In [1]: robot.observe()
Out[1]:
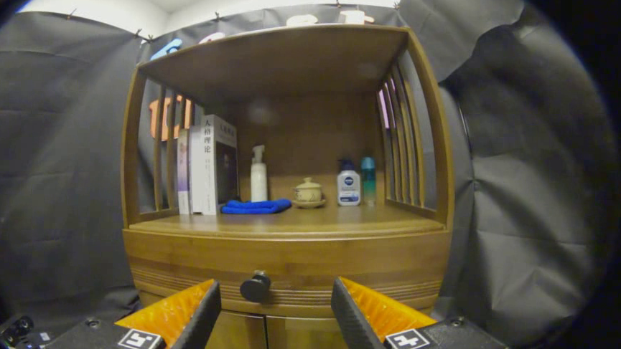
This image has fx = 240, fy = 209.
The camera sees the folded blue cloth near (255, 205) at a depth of 52 cm.
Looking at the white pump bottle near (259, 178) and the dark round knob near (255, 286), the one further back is the white pump bottle.
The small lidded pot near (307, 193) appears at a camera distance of 58 cm.
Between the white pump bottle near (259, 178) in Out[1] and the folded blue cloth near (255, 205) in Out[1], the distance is 13 cm.
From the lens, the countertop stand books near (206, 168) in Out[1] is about 51 cm away.
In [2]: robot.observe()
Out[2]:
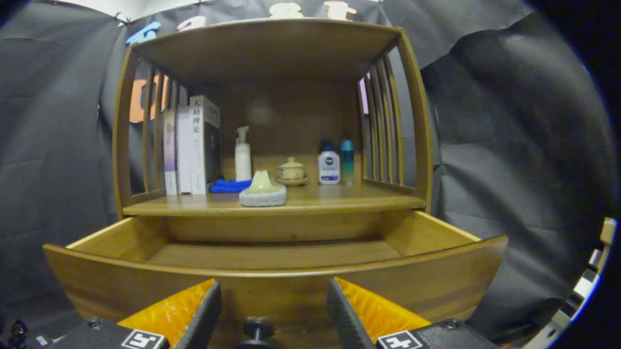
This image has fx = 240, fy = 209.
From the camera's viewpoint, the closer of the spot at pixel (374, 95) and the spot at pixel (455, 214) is the spot at pixel (374, 95).
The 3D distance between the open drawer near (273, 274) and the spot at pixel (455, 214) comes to 93 cm.
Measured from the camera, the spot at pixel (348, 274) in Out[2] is 16 cm away.
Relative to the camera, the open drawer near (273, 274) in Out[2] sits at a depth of 15 cm.
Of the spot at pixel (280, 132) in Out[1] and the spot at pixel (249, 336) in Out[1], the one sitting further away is the spot at pixel (280, 132) in Out[1].
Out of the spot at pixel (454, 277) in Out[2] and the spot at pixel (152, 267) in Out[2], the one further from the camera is the spot at pixel (454, 277) in Out[2].
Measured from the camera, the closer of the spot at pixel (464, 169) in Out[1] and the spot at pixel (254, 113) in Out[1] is the spot at pixel (254, 113) in Out[1].
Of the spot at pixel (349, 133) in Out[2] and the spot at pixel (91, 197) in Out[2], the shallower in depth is the spot at pixel (349, 133) in Out[2].
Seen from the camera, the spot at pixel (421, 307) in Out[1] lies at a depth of 27 cm.
